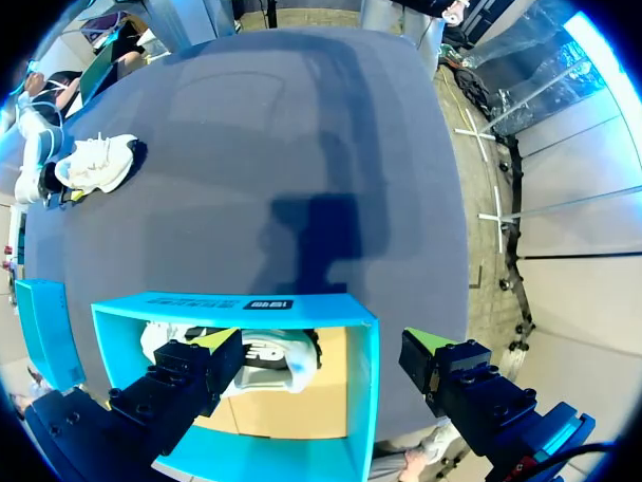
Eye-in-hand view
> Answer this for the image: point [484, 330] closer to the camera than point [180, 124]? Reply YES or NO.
NO
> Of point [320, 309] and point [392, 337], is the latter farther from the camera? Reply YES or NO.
YES
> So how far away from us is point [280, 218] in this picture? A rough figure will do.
The depth of point [280, 218] is 0.34 m.
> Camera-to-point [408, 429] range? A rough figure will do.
Point [408, 429] has a depth from the camera of 0.31 m.
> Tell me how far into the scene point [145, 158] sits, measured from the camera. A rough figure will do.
Measured from the camera, point [145, 158] is 0.33 m away.
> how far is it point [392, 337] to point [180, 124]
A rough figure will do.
The 3D distance between point [392, 337] and point [180, 124] comes to 0.56 m.
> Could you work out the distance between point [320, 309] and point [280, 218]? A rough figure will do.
The straight-line distance between point [320, 309] and point [280, 218] is 0.16 m.
